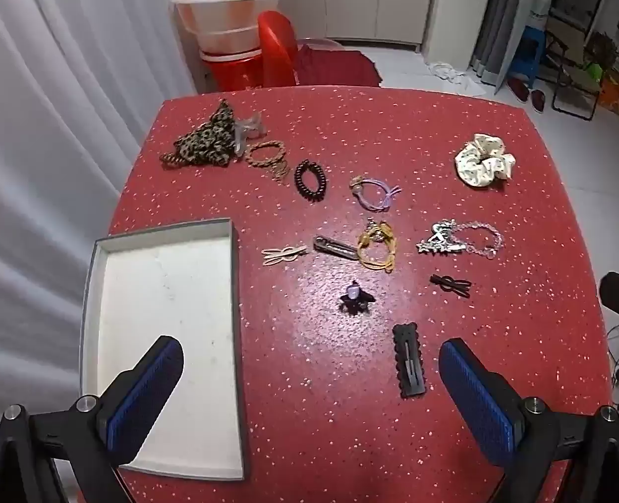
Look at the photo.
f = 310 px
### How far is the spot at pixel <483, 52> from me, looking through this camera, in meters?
~1.244m

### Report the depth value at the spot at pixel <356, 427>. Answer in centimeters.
~27.7cm

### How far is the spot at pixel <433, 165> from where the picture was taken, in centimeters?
~41.4cm

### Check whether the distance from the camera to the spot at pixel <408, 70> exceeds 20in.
yes

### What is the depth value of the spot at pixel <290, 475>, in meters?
~0.256m

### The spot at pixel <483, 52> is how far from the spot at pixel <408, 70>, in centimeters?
~48.0cm

